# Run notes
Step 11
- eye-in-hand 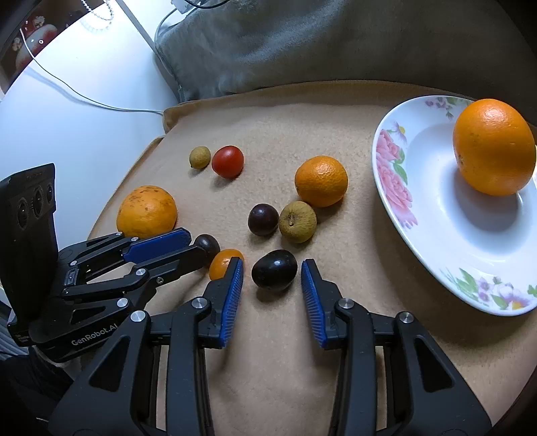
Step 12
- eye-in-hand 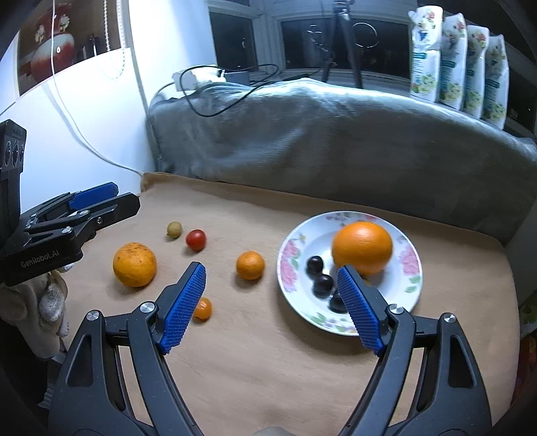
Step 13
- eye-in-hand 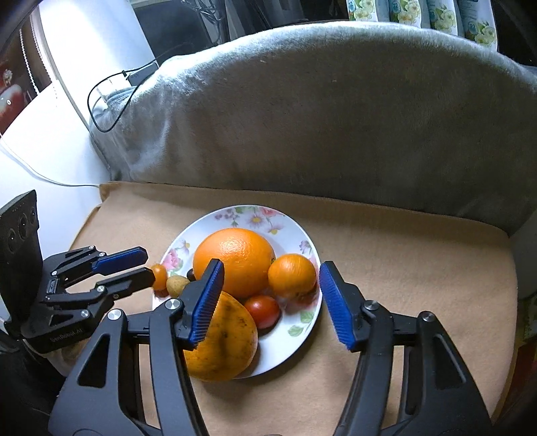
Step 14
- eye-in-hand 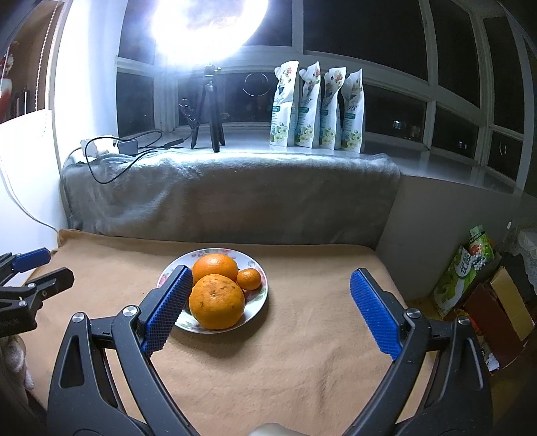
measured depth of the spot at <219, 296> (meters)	0.23
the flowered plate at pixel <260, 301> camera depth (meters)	0.27
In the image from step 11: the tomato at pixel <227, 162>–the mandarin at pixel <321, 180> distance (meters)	0.10
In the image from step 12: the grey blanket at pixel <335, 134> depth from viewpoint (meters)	0.25
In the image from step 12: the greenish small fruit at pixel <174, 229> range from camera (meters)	0.32
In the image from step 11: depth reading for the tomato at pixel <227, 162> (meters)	0.19
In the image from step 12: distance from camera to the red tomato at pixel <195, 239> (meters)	0.29
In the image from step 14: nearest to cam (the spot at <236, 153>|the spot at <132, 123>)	spot at <236, 153>
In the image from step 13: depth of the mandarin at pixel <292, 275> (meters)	0.14
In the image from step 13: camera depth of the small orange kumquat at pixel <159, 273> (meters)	0.18
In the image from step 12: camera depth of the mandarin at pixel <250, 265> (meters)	0.24
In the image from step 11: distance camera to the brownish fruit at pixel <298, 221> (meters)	0.12
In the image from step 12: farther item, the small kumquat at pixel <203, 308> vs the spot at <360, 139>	spot at <360, 139>
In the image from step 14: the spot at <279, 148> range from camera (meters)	0.48
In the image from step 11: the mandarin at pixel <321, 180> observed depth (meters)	0.12
